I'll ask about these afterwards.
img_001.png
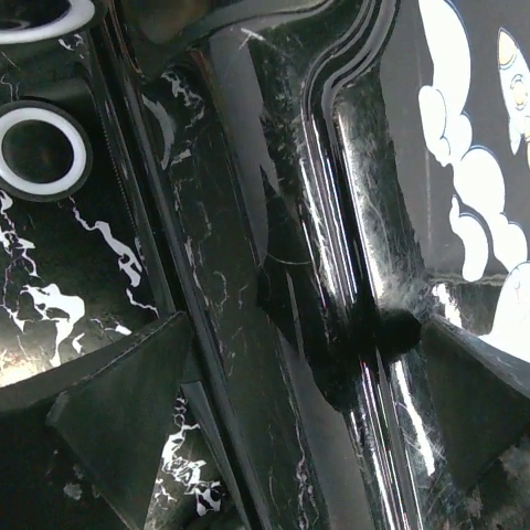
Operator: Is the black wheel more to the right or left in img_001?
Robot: left
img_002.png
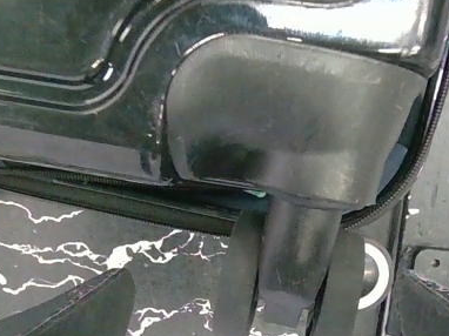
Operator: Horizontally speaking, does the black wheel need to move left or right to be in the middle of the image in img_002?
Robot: left
